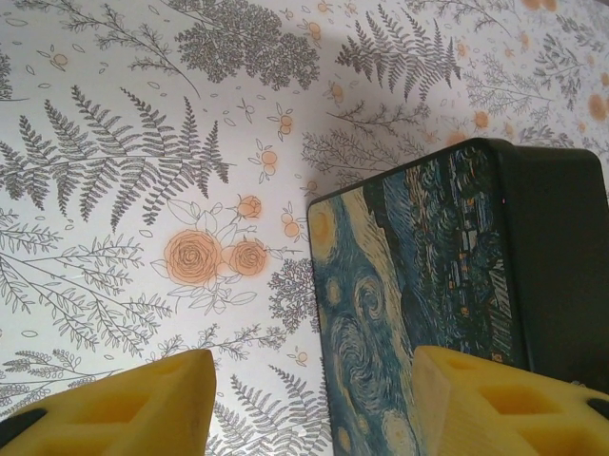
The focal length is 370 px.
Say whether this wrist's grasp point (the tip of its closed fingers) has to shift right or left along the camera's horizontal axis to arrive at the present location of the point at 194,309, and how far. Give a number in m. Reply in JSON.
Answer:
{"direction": "left", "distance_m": 0.083}

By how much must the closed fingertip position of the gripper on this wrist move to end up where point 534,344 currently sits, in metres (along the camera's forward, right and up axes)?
(0.056, 0.091, -0.013)

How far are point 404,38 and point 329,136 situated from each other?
148mm

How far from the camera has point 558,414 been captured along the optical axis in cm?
6.0

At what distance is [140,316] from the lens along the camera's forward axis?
25.1 centimetres

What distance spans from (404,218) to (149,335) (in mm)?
186

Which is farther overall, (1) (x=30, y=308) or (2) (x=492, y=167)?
(1) (x=30, y=308)

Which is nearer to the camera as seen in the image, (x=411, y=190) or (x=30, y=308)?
(x=411, y=190)

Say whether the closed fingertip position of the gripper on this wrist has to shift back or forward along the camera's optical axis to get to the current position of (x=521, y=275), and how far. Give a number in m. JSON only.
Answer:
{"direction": "forward", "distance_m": 0.058}

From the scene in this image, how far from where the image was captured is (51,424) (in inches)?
2.35

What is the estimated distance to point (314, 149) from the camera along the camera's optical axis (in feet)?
1.053

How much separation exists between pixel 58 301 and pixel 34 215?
57mm

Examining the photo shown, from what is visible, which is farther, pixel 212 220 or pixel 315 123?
pixel 315 123

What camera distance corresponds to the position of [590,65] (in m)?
0.517

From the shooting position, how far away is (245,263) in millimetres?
285

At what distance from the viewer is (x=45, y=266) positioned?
0.232 m

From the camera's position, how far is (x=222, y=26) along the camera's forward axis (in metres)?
0.298

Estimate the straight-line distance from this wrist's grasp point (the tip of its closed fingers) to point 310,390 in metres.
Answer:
0.223

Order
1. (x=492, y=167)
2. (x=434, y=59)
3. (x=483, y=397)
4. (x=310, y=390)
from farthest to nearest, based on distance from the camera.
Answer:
(x=434, y=59) > (x=310, y=390) > (x=492, y=167) > (x=483, y=397)

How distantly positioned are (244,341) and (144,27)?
247mm

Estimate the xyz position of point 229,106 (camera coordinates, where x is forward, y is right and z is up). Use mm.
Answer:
(294, -62, 97)

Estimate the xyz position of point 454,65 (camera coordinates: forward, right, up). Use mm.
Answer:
(404, 161, 180)

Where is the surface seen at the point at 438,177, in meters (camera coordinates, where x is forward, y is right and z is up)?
(0.182, 0.064, 0.025)

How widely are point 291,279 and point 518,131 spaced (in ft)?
1.100

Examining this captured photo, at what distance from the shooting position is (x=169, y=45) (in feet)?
0.917

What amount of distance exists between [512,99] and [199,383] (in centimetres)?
48.5

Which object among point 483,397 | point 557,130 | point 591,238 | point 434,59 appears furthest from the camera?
point 557,130
